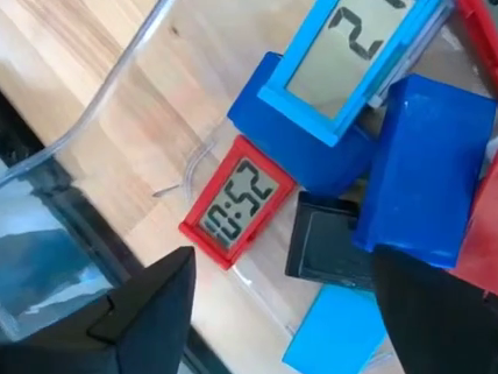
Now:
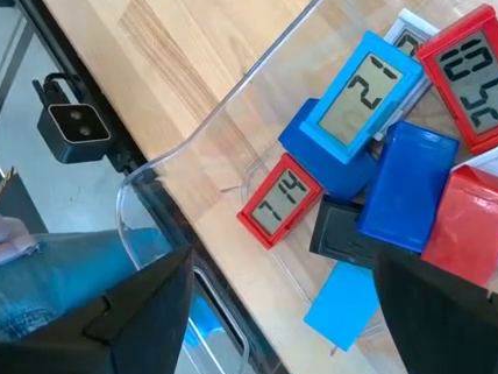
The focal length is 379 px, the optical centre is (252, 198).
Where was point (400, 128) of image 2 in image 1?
[413, 86]
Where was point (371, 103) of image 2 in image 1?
[367, 49]
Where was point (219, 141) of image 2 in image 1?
[144, 122]
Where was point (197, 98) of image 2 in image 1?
[109, 66]
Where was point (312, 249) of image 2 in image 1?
[290, 272]
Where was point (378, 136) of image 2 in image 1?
[375, 102]
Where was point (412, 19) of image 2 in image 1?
out of view
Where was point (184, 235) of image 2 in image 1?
[113, 253]
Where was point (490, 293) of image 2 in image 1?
on the gripper
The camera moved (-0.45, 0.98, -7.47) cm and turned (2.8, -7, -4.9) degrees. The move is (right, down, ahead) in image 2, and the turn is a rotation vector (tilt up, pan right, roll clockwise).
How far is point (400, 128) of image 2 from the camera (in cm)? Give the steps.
Match in image 1: (413, 86)
Lens distortion: small
Corrected for the turn = (413, 86) rotated by (-2.8, 7, 4.9) degrees = (477, 116)
Parallax in x = 477 - 400 = 77 px
Pixels from centre = 477 - 252 = 225 px
Depth = (focal length * move right - pixels from centre * move ahead) / parallax = (379 * (-0.45) - 225 * (-7.47)) / 77 = (-170.55 - (-1680.75)) / 77 = 1510.2 / 77 = 19.6 cm
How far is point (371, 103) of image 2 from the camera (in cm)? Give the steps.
Match in image 1: (367, 49)
Lens distortion: small
Corrected for the turn = (367, 49) rotated by (-2.8, 7, 4.9) degrees = (429, 76)
Parallax in x = 429 - 371 = 58 px
Pixels from centre = 429 - 252 = 177 px
Depth = (focal length * move right - pixels from centre * move ahead) / parallax = (379 * (-0.45) - 177 * (-7.47)) / 58 = (-170.55 - (-1322.19)) / 58 = 1151.64 / 58 = 19.9 cm
